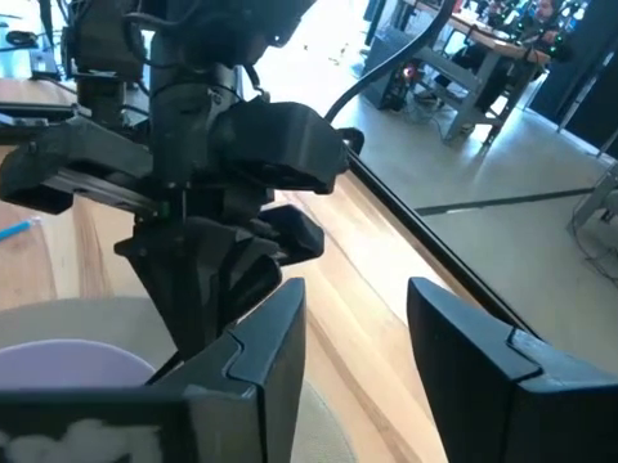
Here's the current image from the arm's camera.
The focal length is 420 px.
the surface at (564, 80) camera depth (m): 4.04
viewer distance to the surface at (528, 163) (m): 3.51
estimated depth of the surface at (538, 53) (m): 2.98
the surface at (572, 293) depth (from camera) (m): 2.25
camera range to the surface at (122, 93) (m): 0.55
lens-to-surface at (415, 183) distance (m): 2.63
